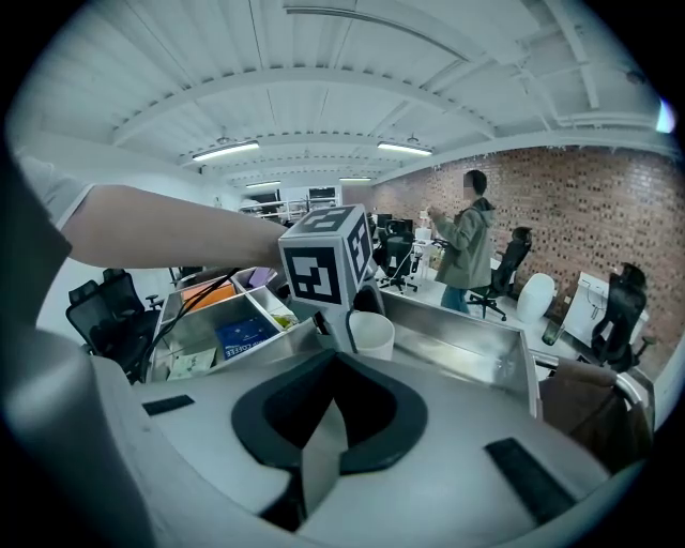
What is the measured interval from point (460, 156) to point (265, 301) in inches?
157.03

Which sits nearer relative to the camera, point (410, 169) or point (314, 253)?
point (314, 253)

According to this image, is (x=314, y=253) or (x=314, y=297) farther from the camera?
(x=314, y=297)

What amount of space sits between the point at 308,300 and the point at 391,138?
13.040 feet

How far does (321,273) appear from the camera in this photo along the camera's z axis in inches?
5.23

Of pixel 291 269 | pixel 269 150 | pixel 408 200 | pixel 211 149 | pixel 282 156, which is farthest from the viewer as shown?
pixel 408 200

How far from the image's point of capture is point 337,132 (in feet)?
8.184

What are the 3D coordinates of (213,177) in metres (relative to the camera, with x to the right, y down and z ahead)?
(-3.324, -2.494, 3.227)

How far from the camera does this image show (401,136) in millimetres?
2586

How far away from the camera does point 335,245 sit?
0.385 ft

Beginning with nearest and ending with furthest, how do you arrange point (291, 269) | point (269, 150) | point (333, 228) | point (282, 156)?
point (333, 228), point (291, 269), point (269, 150), point (282, 156)

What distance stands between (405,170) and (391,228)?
315.1 centimetres

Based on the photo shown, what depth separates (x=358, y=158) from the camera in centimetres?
390.4

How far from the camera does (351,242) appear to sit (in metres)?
0.131

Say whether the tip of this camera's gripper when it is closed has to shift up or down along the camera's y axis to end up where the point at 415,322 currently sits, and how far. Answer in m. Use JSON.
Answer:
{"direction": "down", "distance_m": 0.054}

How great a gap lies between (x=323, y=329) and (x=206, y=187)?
476.8cm

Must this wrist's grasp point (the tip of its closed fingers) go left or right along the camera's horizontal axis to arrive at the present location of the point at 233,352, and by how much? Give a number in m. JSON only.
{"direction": "left", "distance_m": 0.200}

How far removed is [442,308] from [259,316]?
0.402 m

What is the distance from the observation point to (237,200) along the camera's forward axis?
4.339m

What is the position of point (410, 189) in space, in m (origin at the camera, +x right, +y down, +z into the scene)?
(2.001, -2.315, 4.055)

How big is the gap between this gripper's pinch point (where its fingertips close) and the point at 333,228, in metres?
0.089

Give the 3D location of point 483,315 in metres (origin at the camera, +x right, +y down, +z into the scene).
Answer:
(1.869, 0.568, 1.648)

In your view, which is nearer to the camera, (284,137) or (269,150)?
(284,137)

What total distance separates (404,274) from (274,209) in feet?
13.889

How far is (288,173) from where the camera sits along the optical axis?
13.951 ft

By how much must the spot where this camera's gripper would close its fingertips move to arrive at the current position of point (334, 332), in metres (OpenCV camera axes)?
(0.001, 0.015, 0.067)

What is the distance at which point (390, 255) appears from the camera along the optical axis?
7.417 ft
